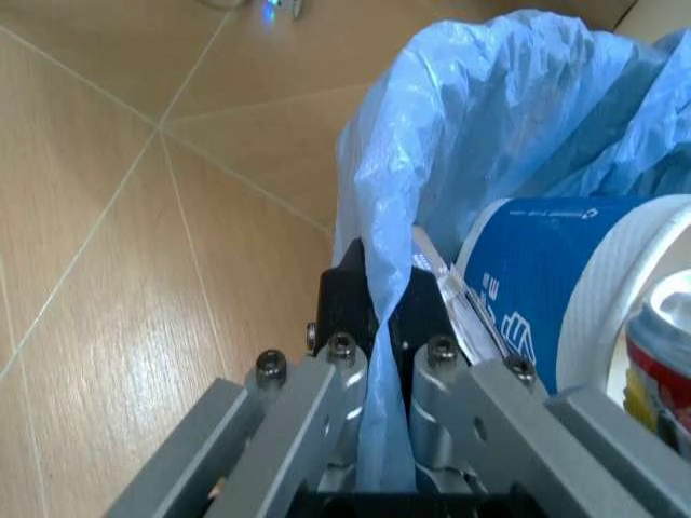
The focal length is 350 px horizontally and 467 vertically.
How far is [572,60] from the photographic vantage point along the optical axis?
0.470 feet

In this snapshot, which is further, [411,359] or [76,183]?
[76,183]

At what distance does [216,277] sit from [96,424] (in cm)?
13.2

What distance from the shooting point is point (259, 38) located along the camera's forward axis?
450 millimetres

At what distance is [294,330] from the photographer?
0.36 m

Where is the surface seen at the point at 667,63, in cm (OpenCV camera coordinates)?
(13.7, -6.4, 14.7)

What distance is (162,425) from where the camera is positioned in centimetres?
29.7

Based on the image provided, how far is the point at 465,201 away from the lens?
0.18 m

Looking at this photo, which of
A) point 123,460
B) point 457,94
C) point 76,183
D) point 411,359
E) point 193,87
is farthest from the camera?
point 193,87

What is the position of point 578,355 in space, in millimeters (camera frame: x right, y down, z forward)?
(77, 23, 115)

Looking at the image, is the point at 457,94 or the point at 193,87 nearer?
the point at 457,94

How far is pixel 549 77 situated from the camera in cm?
14.4

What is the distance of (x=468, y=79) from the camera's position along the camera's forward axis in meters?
0.13

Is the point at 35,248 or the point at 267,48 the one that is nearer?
the point at 35,248

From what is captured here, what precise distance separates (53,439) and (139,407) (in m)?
0.06

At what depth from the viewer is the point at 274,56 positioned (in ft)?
1.47

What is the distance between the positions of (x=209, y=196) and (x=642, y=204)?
351mm

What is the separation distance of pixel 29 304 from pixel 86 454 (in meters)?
0.11

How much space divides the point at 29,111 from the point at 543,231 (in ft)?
1.45

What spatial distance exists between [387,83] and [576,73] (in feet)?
0.30

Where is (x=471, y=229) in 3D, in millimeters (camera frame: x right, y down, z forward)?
(67, -13, 185)

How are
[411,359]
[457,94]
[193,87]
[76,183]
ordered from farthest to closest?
[193,87]
[76,183]
[457,94]
[411,359]

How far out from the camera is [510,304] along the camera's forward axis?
0.482ft
